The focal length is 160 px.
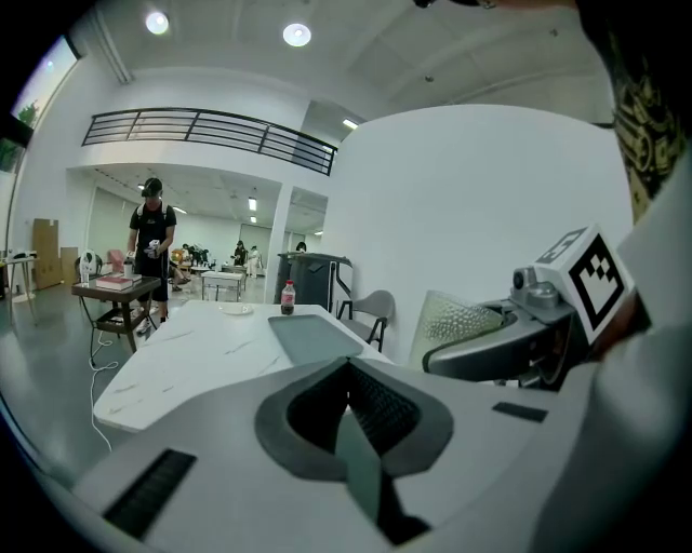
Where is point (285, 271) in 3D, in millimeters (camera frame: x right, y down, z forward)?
(-852, -77, 2211)

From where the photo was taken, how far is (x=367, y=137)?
222.2cm

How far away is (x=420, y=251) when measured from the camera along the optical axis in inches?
54.15

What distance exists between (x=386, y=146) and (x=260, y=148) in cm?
238.8

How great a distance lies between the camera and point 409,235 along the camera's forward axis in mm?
1484

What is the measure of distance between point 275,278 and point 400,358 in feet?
8.191

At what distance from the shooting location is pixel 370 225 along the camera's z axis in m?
1.963

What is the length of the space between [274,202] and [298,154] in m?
1.694

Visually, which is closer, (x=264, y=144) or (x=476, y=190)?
(x=476, y=190)

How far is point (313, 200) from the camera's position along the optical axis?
3508 millimetres

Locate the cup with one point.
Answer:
[462, 323]

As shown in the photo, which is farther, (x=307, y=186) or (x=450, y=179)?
(x=307, y=186)

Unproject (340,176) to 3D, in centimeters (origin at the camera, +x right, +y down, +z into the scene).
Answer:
(-12.3, -191.2, 280.0)

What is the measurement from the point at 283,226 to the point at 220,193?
2610mm

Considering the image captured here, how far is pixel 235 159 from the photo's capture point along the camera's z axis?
2211 mm

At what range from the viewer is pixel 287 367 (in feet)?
1.193

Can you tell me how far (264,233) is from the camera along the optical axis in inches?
212.12
